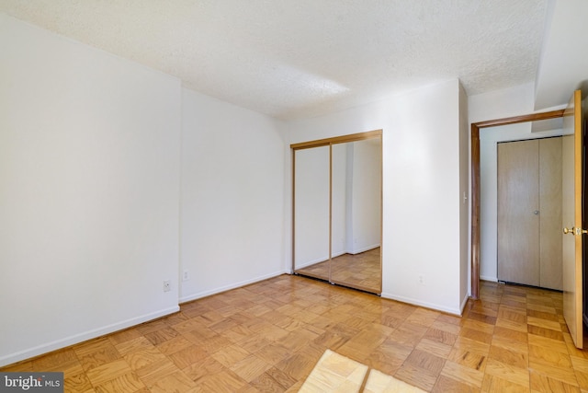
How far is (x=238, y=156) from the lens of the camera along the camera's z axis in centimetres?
346

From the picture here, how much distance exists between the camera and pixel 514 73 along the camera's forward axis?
249cm

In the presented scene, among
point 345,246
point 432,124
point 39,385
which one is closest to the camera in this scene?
point 39,385

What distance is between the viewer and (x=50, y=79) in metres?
2.00

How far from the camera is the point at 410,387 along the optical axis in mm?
1642

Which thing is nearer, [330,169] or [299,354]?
[299,354]

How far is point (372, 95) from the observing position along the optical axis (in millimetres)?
3080

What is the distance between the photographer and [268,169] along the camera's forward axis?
12.8 feet

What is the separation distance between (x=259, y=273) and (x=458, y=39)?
339 centimetres

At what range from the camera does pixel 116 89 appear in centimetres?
233

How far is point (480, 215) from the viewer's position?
152 inches

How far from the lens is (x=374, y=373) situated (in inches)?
69.9

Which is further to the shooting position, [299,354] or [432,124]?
[432,124]

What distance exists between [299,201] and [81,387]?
305 cm

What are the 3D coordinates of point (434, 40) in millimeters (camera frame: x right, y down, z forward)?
(1066, -1189, 1998)

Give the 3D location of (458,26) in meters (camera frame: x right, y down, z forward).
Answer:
(1.15, -1.18, 1.83)

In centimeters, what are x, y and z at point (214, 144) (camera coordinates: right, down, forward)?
(-97, -63, 319)

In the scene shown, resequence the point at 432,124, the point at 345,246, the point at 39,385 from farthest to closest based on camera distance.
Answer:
the point at 345,246 → the point at 432,124 → the point at 39,385

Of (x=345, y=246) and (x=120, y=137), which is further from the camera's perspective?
(x=345, y=246)

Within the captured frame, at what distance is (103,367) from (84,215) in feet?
3.77

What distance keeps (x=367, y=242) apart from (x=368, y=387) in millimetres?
1986

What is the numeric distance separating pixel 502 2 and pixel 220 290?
3612 mm

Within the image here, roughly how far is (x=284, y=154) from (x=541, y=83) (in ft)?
9.82
